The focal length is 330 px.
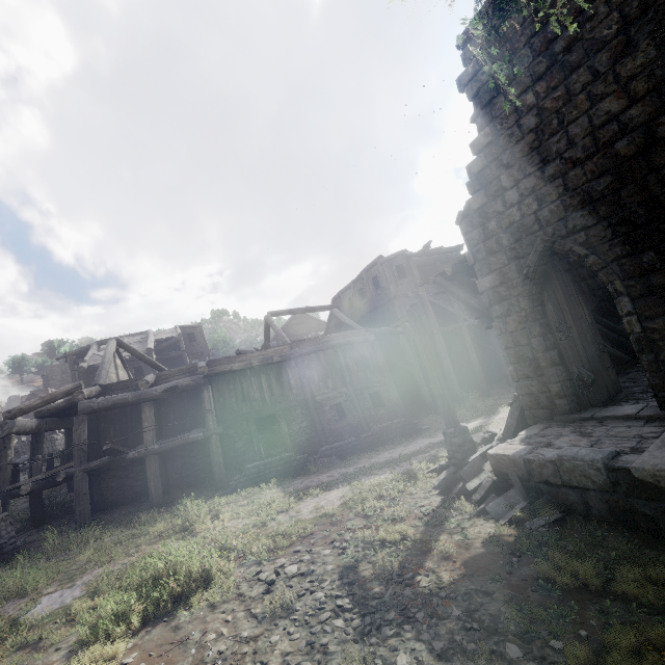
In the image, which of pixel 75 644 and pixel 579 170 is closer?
pixel 75 644

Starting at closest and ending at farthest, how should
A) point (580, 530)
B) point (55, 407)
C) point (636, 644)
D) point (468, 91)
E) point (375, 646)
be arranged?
point (636, 644) < point (375, 646) < point (580, 530) < point (468, 91) < point (55, 407)

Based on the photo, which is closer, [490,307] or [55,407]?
[490,307]

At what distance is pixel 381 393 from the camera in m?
19.0

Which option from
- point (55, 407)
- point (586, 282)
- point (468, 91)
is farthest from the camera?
point (55, 407)

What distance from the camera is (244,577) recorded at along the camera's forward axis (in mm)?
6094

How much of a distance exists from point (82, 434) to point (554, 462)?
14.8 m

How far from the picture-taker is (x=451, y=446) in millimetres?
9234

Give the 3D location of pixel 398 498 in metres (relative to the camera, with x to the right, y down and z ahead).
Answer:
(1.60, 4.02, 8.07)

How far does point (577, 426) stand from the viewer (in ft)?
23.9

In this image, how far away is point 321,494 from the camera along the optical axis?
946 centimetres

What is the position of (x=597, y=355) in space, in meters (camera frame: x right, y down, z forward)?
(6.62, 0.58, 8.30)

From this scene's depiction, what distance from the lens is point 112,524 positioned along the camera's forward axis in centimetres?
1100

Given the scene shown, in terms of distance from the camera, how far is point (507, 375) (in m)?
23.0

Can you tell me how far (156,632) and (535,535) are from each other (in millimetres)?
6157

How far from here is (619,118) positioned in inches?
240

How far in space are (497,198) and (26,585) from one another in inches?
538

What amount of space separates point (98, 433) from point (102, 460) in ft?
11.1

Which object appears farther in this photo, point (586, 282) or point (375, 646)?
point (586, 282)

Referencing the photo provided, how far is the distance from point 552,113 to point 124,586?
1248 cm

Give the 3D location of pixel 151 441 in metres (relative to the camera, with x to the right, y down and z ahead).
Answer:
(-7.07, 4.24, 12.97)

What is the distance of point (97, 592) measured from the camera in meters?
6.37

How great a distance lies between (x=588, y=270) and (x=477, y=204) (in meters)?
5.61
